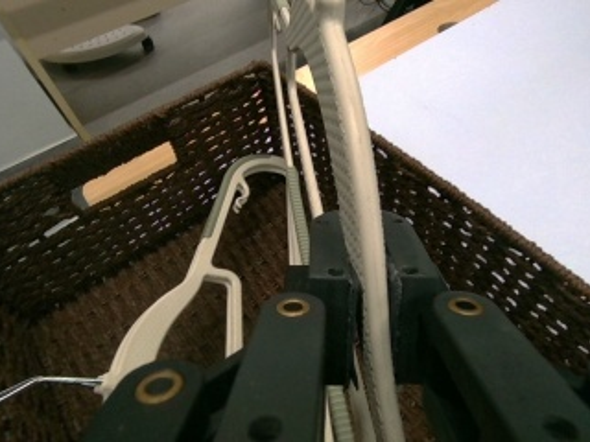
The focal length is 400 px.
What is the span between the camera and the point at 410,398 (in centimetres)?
25.9

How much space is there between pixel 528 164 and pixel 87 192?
446mm

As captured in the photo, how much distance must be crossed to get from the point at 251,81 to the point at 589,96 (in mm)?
384

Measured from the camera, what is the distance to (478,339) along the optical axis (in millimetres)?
62

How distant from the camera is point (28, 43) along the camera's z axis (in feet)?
3.79

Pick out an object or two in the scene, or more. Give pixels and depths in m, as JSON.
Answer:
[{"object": "brown wicker basket", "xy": [478, 240], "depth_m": 0.211}]

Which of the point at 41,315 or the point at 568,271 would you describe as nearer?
the point at 568,271

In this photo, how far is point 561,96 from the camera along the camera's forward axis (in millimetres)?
437

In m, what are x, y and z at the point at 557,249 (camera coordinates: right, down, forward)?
(0.219, 0.024, 0.320)

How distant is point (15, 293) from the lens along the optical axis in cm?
30.4

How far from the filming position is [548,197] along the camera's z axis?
353 mm

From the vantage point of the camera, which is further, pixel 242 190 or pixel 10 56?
pixel 10 56

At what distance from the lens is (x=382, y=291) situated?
78 millimetres

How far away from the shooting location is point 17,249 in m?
0.29

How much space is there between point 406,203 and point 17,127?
135.8 centimetres

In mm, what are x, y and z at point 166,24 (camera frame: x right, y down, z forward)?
(-599, -921, 1900)

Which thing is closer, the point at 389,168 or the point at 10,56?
the point at 389,168

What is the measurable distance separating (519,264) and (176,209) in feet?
0.88
